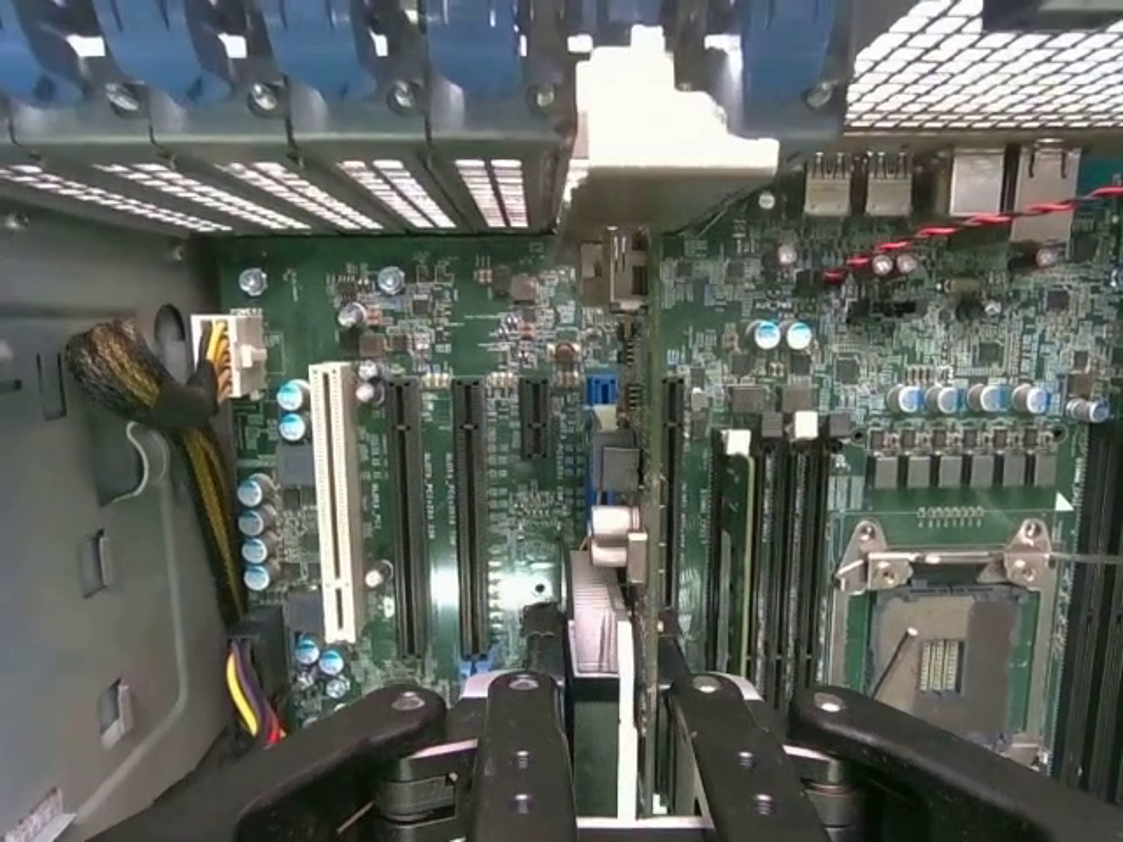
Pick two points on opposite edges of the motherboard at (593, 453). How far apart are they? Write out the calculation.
Real span: about 27.4 cm
Endpoints: (235, 432), (1081, 482)
Apparent span = sqrt((1081 - 235)^2 + (482 - 432)^2) = 847 px
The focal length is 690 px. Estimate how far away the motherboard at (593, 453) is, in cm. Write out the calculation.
Depth = focal length * real span / apparent span = 690 * 27.4 / 847 = 22.3 cm
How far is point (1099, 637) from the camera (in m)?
0.232
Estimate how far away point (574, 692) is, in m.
0.115
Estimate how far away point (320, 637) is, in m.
0.222
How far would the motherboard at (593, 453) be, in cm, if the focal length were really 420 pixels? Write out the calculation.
Depth = focal length * real span / apparent span = 420 * 27.4 / 847 = 13.6 cm
